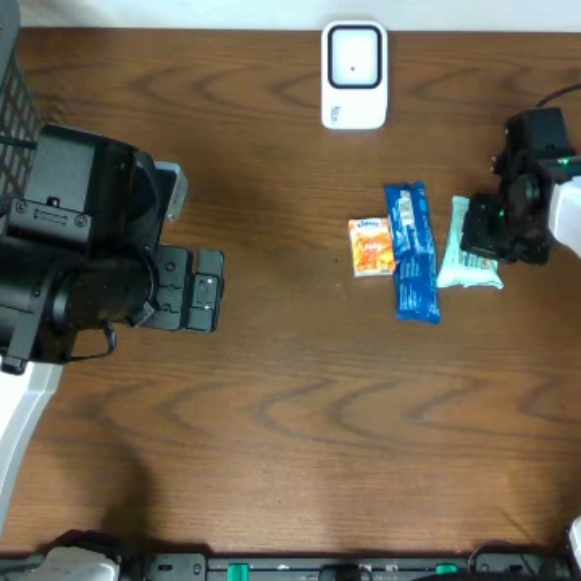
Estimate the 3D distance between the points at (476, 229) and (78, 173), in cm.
52.6
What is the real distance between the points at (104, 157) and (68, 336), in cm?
11.5
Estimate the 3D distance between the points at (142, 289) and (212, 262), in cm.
6.5
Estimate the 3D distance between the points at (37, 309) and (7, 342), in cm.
2.4
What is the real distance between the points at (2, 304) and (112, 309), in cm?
12.5
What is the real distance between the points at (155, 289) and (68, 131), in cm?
15.6
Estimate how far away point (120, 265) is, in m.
0.512
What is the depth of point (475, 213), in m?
0.853
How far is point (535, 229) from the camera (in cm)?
76.5
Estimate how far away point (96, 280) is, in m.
0.436
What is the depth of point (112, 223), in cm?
47.7
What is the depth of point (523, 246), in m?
0.821
